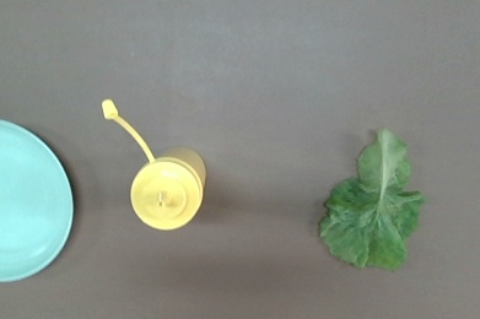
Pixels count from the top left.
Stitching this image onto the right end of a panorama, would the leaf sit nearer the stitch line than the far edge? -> no
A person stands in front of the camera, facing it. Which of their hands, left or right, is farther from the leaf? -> right
